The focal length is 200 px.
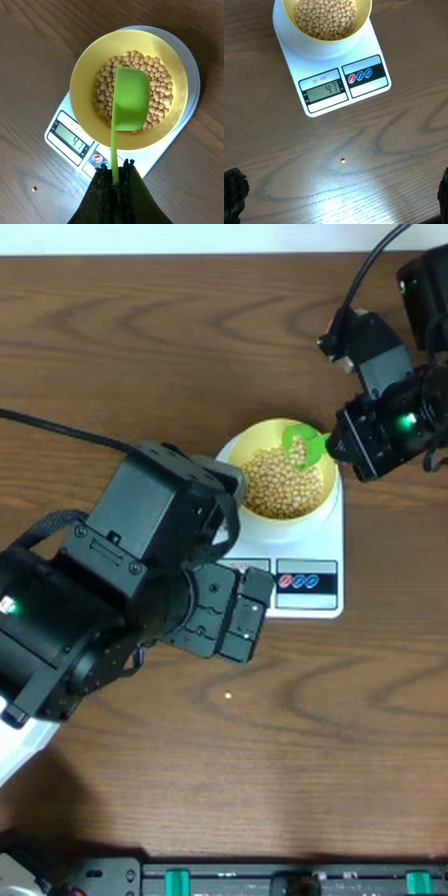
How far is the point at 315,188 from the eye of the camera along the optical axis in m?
0.338

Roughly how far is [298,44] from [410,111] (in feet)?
0.718

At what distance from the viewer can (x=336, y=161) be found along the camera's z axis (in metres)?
0.343

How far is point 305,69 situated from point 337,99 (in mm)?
70

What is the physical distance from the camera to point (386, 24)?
360mm

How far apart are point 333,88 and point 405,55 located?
148mm

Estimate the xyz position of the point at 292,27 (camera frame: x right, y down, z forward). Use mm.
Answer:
(-58, -113, 273)

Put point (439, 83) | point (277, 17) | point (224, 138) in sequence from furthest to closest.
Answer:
1. point (439, 83)
2. point (224, 138)
3. point (277, 17)

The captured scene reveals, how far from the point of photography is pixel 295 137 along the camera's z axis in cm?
34.0

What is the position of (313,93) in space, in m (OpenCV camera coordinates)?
(-0.036, -0.029, 0.327)

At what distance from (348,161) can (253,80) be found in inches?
8.22

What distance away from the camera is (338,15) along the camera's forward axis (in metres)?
0.304

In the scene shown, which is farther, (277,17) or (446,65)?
(446,65)

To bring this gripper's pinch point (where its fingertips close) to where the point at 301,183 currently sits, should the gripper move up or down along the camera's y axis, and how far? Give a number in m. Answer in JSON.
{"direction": "down", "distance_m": 0.085}

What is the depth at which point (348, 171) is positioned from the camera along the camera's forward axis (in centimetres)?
34.4

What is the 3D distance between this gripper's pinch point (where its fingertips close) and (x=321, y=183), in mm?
260

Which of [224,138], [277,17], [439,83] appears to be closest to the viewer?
[277,17]

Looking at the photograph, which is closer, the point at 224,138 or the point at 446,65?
the point at 224,138

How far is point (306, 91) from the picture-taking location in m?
0.325

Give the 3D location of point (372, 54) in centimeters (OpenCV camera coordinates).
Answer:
(6.1, -9.5, 33.3)

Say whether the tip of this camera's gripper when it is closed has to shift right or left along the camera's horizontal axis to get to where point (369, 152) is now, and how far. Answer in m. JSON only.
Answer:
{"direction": "right", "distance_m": 0.056}

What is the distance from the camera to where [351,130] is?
0.347 meters

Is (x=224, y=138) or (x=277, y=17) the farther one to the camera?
(x=224, y=138)

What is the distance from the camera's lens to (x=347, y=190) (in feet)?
1.122

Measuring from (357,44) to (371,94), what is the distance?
84 mm

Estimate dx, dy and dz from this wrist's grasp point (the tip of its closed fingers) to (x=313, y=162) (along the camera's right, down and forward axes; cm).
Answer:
(-4.1, 5.1, 24.5)

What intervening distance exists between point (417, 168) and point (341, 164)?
13.7cm
